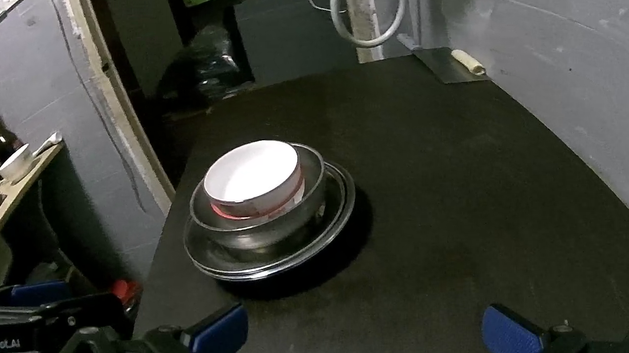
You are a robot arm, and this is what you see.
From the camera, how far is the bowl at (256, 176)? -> roughly 29.7 centimetres
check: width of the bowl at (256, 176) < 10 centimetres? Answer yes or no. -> yes
